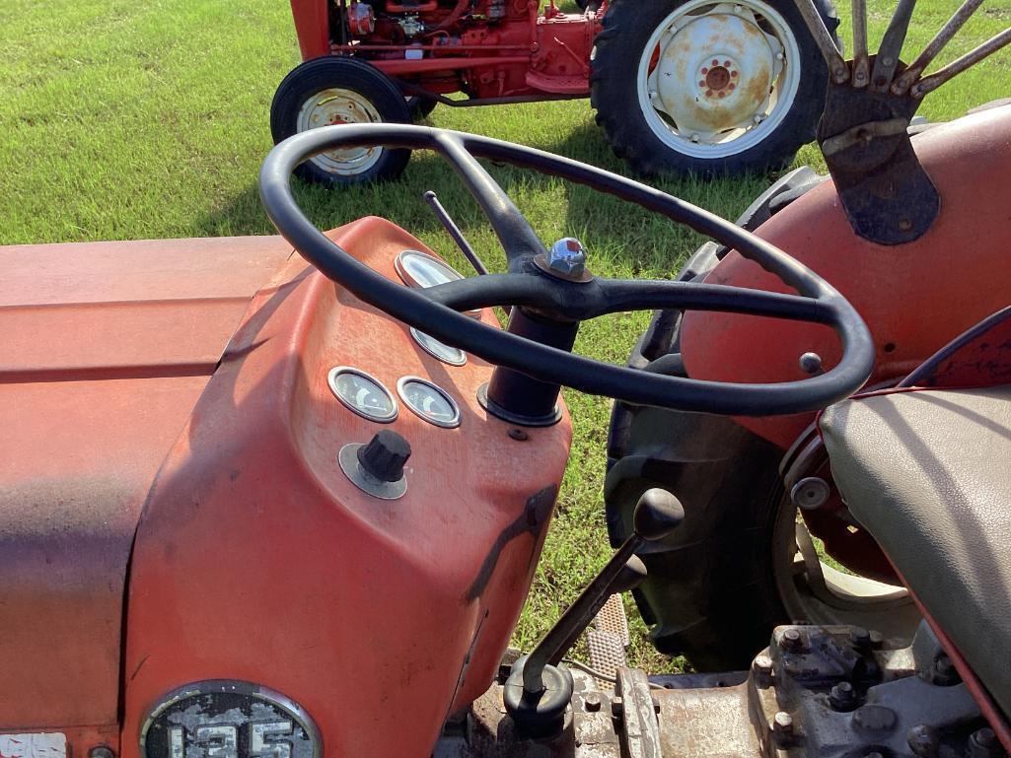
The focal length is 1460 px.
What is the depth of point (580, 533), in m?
2.871
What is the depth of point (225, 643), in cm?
151.7
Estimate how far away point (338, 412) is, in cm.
164.0
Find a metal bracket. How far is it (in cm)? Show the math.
Location: (878, 164)
Endpoints: (847, 85), (905, 241)
Apparent size = √((905 - 847)² + (241 - 85)²) = 166 px
Real size ≈ 22.0 cm
Distance from the camera = focal length × real size / apparent size = 1460 × 22.0 / 166 = 193.5 cm
